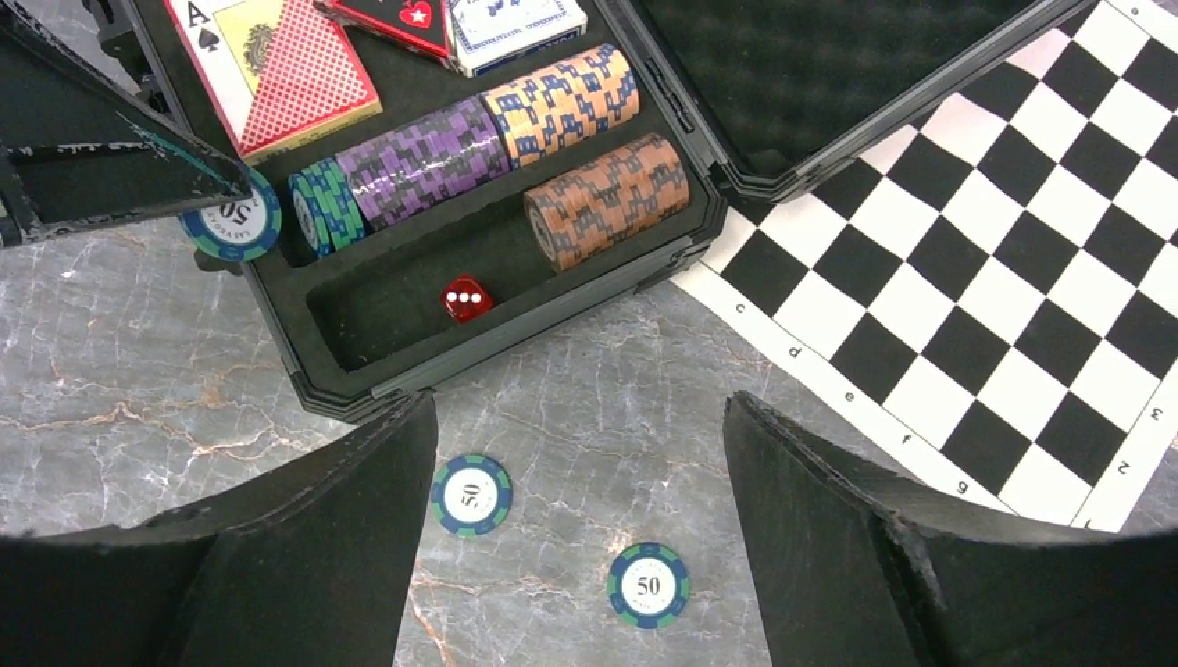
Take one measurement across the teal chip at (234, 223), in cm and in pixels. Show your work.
True size ~ 3.6 cm
Endpoints: (202, 250), (273, 193)
Size in pixels = sqrt((273 - 202)**2 + (250 - 193)**2) = 91 px
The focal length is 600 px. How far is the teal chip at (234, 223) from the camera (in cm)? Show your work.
Distance = focal length * true size / size in pixels = 600 * 3.6 / 91 = 23.7 cm
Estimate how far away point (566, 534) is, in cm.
30.1
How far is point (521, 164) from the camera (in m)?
0.274
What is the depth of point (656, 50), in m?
0.292
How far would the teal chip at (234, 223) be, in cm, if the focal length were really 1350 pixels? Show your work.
Distance = focal length * true size / size in pixels = 1350 * 3.6 / 91 = 53.4 cm
